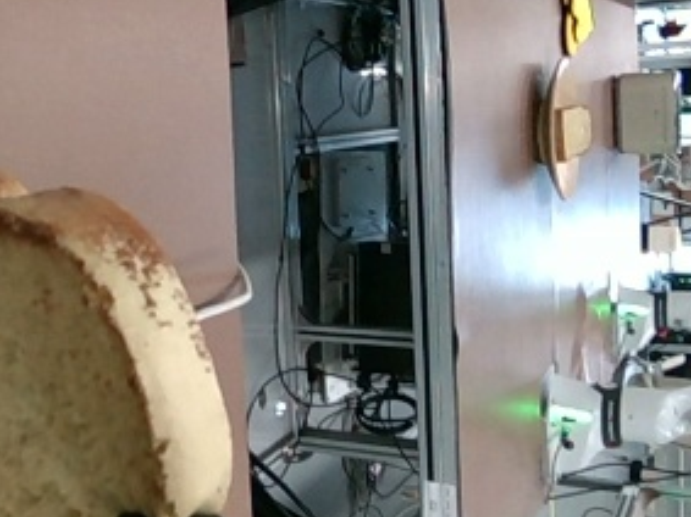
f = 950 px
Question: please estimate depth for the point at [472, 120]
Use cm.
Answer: 160.9 centimeters.

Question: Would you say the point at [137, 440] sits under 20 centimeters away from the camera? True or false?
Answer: True.

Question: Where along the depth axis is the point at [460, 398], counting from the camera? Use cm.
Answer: 155.8 centimeters.

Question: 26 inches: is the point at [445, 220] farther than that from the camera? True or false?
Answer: True.

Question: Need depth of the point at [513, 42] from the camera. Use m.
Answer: 1.893 meters.

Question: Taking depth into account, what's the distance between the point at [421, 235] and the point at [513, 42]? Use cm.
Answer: 58.8 centimeters.

